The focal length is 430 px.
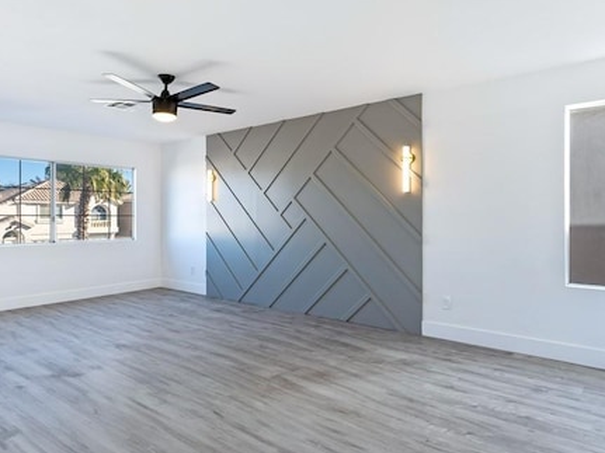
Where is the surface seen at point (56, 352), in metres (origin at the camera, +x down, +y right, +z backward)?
(1.19, -2.32, -3.97)

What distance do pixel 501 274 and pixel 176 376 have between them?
10.3 feet

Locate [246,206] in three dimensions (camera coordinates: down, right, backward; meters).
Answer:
(-0.29, -0.84, -6.35)

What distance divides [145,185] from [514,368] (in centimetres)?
616

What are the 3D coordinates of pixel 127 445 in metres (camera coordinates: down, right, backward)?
(1.22, -0.98, -2.37)

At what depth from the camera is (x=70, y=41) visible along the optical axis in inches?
123

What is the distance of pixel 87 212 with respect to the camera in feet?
22.3

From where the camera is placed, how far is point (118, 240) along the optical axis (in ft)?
23.3

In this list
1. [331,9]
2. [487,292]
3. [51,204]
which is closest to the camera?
[331,9]

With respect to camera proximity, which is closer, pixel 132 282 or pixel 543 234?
pixel 543 234

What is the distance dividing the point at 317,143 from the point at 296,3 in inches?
115

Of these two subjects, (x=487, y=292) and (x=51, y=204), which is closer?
(x=487, y=292)

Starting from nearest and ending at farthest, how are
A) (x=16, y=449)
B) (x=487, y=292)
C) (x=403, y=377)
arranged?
1. (x=16, y=449)
2. (x=403, y=377)
3. (x=487, y=292)

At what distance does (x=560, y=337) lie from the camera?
3.94 metres

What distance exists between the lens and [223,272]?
6647mm

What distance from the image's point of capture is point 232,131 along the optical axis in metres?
6.53

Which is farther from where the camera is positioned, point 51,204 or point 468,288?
point 51,204

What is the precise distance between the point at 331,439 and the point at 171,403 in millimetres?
1147

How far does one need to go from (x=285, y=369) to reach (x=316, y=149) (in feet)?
9.69

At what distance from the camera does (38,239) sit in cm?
618

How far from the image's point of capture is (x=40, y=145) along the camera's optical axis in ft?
20.0

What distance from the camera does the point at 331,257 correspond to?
5.41 m

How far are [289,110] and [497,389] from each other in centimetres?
375
